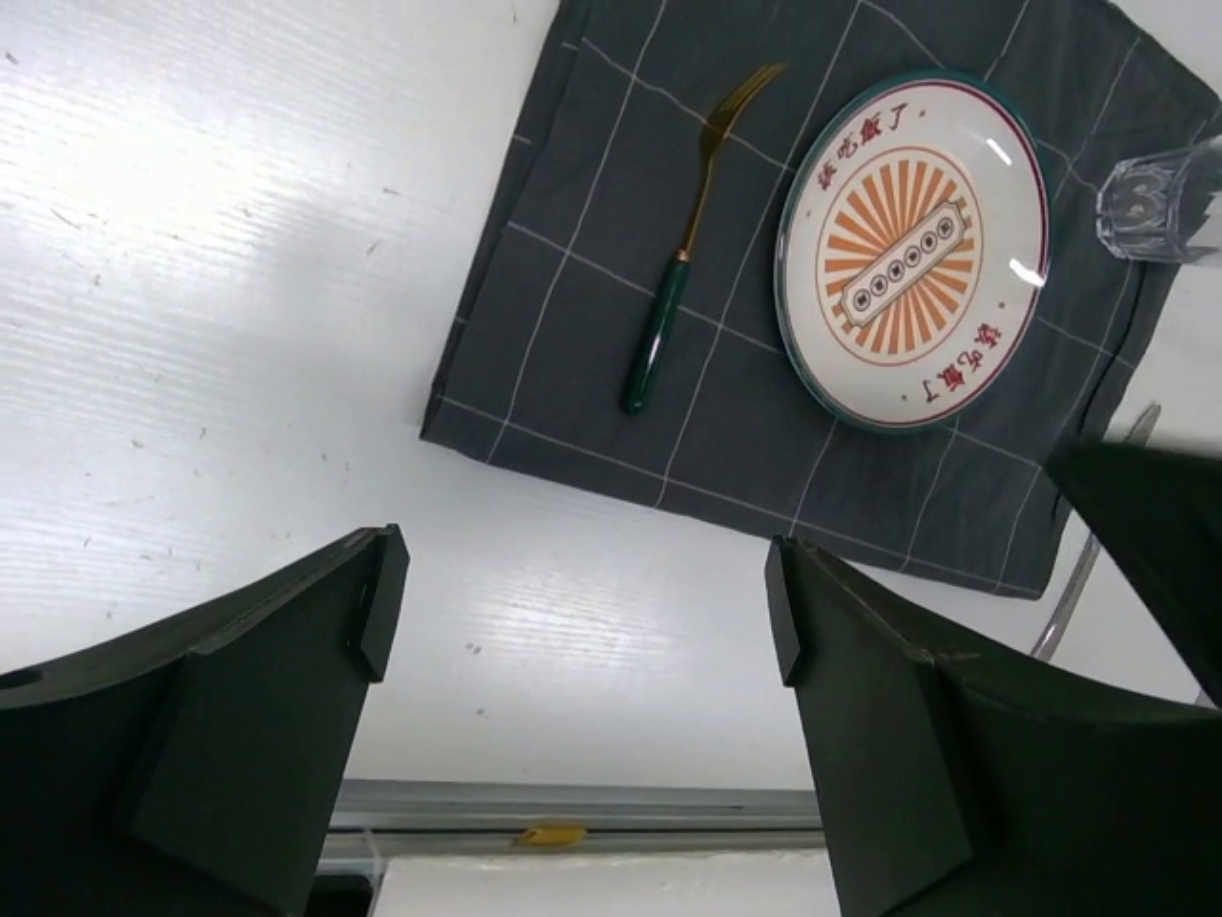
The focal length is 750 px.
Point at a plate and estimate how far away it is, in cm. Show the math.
Location: (913, 228)
Opposite edges: (911, 77), (911, 428)
Span in pixels = 428 - 77 = 351 px
True span ~ 19.6 cm
Distance = focal length * true span / span in pixels = 750 * 19.6 / 351 = 41.9 cm
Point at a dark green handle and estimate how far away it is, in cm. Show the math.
Location: (646, 362)
Opposite edges: (628, 414), (683, 255)
Span in pixels = sqrt((683 - 628)**2 + (414 - 255)**2) = 168 px
True span ~ 8.6 cm
Distance = focal length * true span / span in pixels = 750 * 8.6 / 168 = 38.4 cm
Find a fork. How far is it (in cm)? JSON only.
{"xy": [722, 119], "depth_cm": 37.7}
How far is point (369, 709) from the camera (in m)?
0.395
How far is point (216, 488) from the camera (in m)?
0.338
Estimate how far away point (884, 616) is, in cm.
9.9
